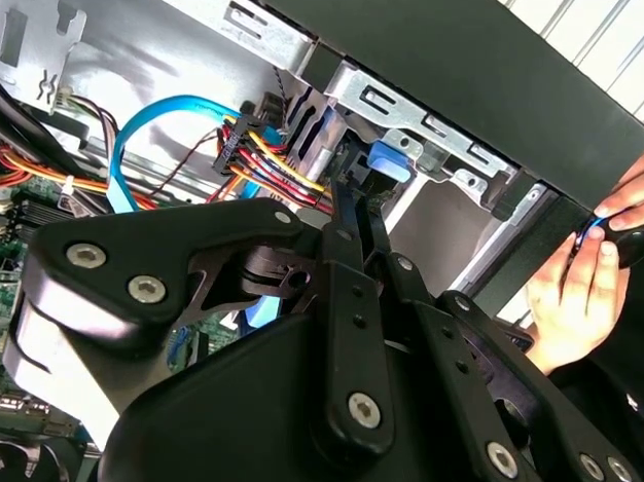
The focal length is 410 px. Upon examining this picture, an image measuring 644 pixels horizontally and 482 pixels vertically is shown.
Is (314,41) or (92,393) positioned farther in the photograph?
(314,41)

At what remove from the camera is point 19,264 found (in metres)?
0.303

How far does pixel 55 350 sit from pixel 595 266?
420 millimetres

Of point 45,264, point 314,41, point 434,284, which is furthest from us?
point 434,284

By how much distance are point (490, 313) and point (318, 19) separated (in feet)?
0.473

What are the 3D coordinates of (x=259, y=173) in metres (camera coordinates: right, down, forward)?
(-0.024, -0.026, 0.156)

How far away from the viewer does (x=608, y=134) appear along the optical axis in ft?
0.488

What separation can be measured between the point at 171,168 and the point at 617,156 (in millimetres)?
274

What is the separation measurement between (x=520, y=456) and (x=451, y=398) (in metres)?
0.014

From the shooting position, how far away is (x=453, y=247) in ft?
0.725

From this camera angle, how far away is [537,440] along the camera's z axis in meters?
0.086

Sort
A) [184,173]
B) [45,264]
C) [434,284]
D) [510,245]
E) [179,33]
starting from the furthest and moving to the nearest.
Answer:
[184,173]
[179,33]
[434,284]
[510,245]
[45,264]

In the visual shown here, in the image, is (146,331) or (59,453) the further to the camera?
(59,453)

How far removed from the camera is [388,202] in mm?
174

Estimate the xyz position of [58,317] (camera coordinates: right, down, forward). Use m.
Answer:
(-0.044, 0.013, 0.066)

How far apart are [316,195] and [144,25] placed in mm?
187

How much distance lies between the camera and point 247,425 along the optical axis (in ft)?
0.201

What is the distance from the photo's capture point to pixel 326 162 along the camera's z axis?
16.4 centimetres

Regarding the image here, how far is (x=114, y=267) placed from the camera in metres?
0.070

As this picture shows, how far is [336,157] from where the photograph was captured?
0.163 meters

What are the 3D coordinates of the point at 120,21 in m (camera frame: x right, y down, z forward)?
(-0.126, -0.138, 0.249)

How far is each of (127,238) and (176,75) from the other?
23.3 cm

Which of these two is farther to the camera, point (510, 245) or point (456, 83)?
point (510, 245)
